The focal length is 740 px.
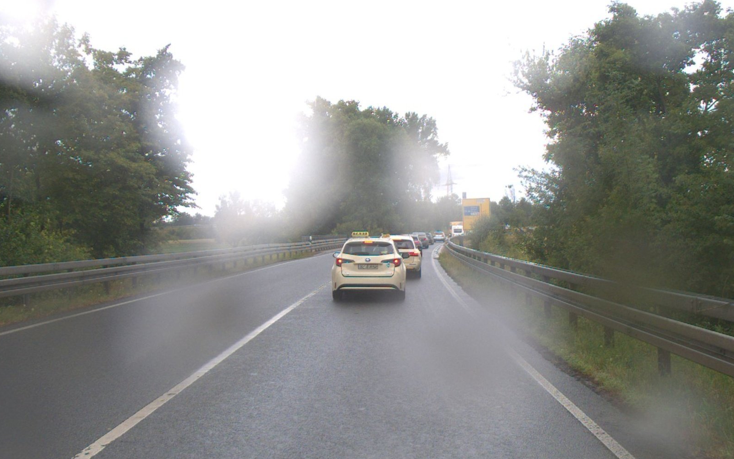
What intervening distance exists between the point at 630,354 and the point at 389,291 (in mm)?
8805

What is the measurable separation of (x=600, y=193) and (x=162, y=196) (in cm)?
1742

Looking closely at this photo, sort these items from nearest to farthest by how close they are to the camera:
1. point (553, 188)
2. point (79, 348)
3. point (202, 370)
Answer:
point (202, 370)
point (79, 348)
point (553, 188)

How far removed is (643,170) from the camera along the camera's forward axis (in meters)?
14.2

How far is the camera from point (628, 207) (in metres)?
17.1

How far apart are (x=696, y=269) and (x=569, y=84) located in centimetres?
1139

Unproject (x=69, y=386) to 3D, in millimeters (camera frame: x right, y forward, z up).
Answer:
(-3074, 7790, -1548)

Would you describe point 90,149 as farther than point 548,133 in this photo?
No

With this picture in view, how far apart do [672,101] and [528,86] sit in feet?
33.6

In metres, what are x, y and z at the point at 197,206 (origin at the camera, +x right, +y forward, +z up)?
(-6.83, 30.24, 0.90)

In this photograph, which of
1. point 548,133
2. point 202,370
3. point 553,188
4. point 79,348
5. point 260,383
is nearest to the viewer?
point 260,383

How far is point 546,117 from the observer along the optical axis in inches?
978

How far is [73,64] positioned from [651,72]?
19654 millimetres

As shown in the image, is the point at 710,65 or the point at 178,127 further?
the point at 178,127

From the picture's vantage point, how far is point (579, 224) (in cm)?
2000

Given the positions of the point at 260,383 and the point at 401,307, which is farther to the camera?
the point at 401,307

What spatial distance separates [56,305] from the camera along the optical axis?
15.7 meters

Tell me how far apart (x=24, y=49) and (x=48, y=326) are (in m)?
8.01

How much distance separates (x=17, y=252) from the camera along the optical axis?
737 inches

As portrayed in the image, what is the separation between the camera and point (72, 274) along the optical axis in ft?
53.2

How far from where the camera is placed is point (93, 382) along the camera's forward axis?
7.80 m

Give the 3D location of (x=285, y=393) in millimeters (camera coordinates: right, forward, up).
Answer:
(-797, 7263, -1523)

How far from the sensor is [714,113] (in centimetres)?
1576
